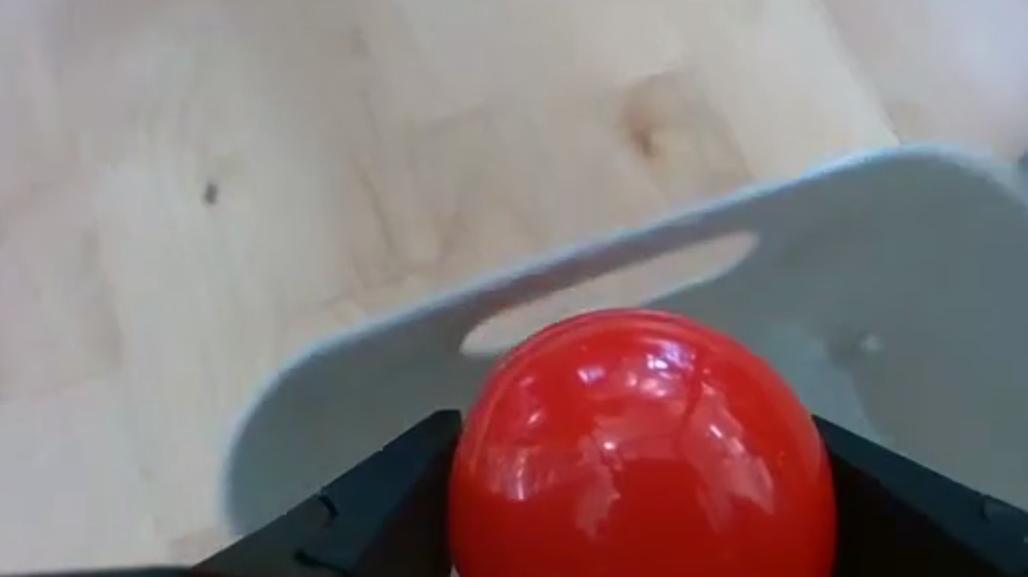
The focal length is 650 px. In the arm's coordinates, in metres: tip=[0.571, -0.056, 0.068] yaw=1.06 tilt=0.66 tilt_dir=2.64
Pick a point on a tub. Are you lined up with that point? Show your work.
Tub: pixel (976, 271)
Where the gripper would land if lowered straight down: (640, 449)
Error right in the picture ≈ 0.064 m
Error up in the picture ≈ 0.033 m
Picture right, in the arm's axes = (cos(yaw), sin(yaw)) = (cos(1.06), sin(1.06)) = (0.489, 0.872)
Picture up, in the arm's axes = (-sin(yaw), cos(yaw)) = (-0.872, 0.489)
Move = error right · picture right + error up · picture up = 0.064 · (0.489, 0.872) + 0.033 · (-0.872, 0.489) = (0.003, 0.072) m
Target = tip + move = (0.571, -0.056) + (0.003, 0.072) = (0.574, 0.016) m
Distance to move = √(0.003² + 0.072²) = 0.072 m
Lined up (within 0.02 m)? 0.072 ≥ 0.02, so no
